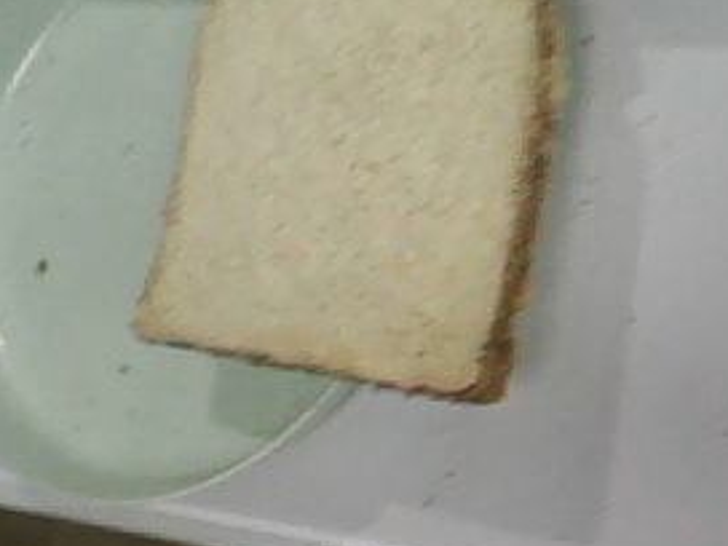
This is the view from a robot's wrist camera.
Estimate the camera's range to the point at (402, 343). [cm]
It's about 29.1 cm away.
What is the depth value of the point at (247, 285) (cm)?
About 31.9 cm from the camera.
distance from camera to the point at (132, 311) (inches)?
Looks like 14.4 in.
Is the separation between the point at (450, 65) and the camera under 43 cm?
Yes.
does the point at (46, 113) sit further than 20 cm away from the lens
Yes.
